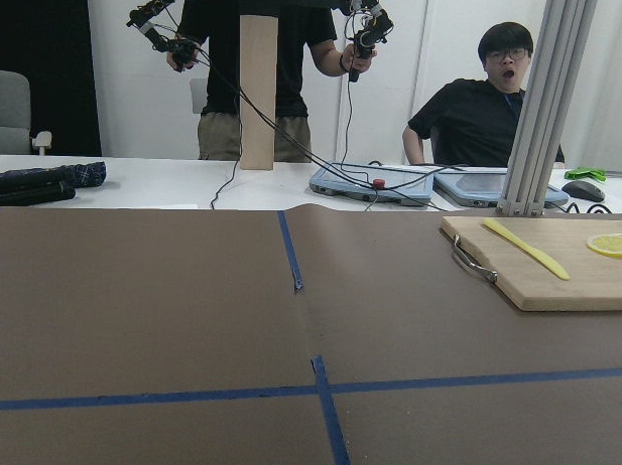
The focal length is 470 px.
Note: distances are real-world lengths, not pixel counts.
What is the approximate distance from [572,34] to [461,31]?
2.096 meters

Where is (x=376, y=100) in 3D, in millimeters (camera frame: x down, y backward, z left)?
(-739, -2613, -365)

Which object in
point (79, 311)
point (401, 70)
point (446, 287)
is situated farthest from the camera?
point (401, 70)

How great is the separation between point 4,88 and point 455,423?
2377mm

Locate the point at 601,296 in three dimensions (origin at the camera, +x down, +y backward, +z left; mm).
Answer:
(69, -502, -313)

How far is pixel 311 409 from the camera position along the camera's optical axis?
34.9cm

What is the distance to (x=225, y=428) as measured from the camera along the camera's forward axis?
32.6 centimetres

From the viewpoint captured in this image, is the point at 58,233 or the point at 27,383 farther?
the point at 58,233

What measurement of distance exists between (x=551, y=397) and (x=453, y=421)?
9.5 centimetres

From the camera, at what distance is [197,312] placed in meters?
0.458

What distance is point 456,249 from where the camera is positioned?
0.608 m

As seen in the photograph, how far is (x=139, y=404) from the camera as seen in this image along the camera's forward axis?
34.2 centimetres

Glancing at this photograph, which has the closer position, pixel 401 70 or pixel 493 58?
pixel 493 58

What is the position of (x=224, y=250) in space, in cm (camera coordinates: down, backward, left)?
(2.2, -59.1, 10.9)

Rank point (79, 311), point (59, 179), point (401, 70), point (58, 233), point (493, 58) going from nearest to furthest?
1. point (79, 311)
2. point (58, 233)
3. point (59, 179)
4. point (493, 58)
5. point (401, 70)

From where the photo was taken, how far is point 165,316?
44.8cm

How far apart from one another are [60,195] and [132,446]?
0.812m

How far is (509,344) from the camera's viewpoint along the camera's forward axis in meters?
0.440

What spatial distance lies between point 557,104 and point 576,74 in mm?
47

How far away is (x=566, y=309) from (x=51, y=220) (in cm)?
65.0

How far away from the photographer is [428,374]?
15.48 inches

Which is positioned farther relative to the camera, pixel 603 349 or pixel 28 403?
pixel 603 349

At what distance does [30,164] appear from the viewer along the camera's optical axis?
1234 mm
